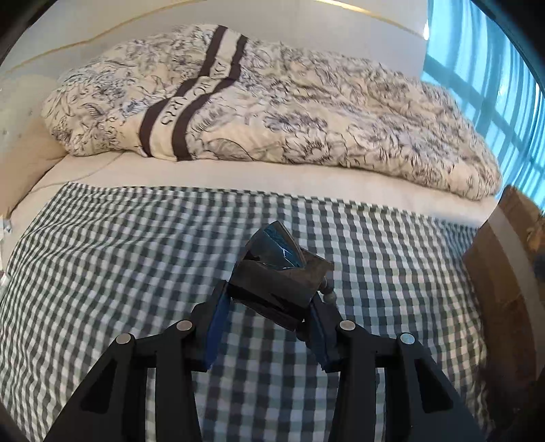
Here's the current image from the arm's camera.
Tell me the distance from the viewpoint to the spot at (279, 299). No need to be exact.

100 mm

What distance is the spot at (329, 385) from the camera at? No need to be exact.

129 mm

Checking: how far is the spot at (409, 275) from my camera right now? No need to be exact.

202 mm

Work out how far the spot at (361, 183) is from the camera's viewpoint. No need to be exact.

330 mm

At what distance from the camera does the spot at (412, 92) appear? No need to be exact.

408 mm

